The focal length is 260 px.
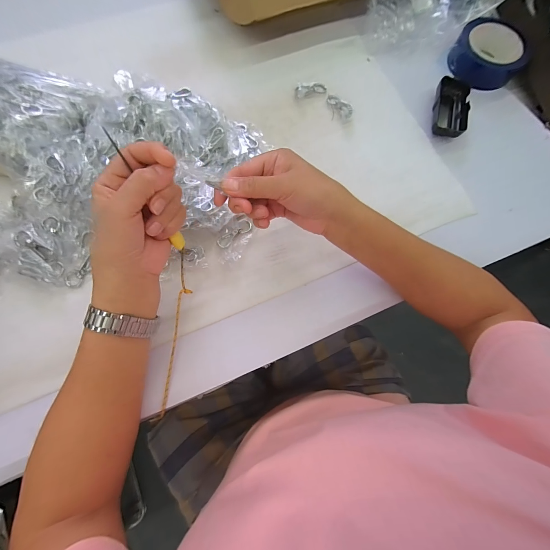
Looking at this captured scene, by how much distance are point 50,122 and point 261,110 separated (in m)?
0.302

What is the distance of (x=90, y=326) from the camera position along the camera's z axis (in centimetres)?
25.5

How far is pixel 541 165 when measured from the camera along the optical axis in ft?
1.307

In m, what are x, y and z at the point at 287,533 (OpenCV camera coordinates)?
(0.009, 0.198, 0.201)

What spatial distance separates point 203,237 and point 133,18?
0.434 meters

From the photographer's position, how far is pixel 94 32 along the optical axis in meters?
0.450

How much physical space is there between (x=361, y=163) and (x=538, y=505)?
0.403 m

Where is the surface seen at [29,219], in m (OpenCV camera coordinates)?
(-0.333, -0.075, 0.355)

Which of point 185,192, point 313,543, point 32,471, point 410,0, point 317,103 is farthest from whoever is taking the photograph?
point 410,0

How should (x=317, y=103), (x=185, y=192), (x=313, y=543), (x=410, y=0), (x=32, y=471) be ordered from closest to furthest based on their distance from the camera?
1. (x=313, y=543)
2. (x=32, y=471)
3. (x=185, y=192)
4. (x=317, y=103)
5. (x=410, y=0)

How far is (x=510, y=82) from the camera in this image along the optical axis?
46.9cm

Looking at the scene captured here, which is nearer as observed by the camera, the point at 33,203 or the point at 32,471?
the point at 32,471

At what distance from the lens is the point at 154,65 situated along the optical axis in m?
0.450

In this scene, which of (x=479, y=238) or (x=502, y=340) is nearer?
(x=502, y=340)

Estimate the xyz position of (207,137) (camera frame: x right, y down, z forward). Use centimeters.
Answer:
(-9.8, -20.0, 37.9)

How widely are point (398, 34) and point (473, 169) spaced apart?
0.897 ft

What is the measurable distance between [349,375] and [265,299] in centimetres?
23.3

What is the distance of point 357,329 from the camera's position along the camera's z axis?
523 millimetres

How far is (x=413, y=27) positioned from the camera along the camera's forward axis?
48.3cm

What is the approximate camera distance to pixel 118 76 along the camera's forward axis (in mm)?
434

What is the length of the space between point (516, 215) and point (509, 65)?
275 mm

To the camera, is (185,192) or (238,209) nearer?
(238,209)

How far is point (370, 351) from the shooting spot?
495 millimetres
